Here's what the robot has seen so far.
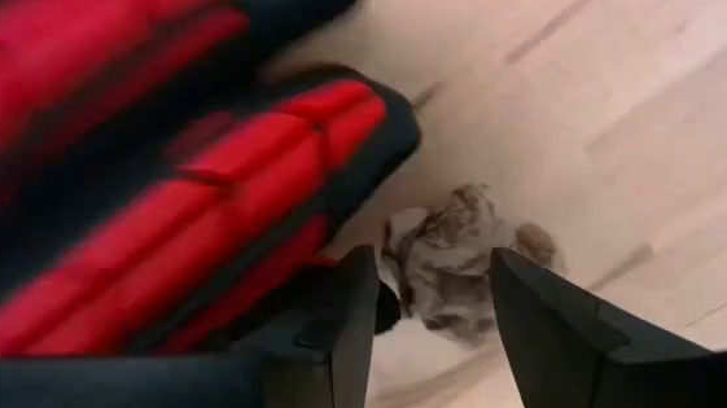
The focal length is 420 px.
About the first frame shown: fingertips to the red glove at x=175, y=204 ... 3 in.
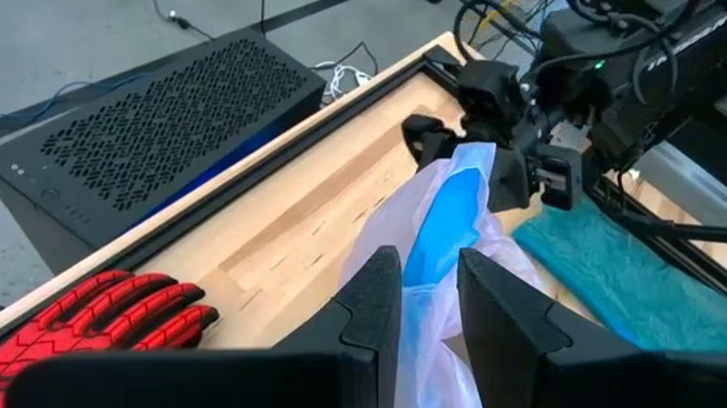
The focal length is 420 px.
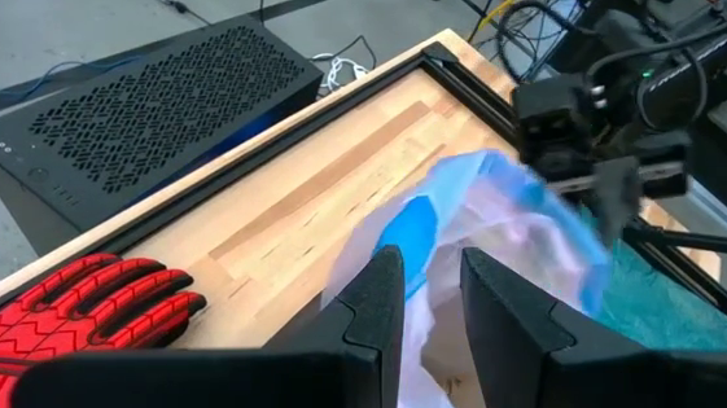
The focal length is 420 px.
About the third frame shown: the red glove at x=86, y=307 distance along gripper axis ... 8 in.
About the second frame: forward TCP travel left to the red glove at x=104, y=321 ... 8 in.
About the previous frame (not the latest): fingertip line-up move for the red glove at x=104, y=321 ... Left: 11 in; down: 7 in.
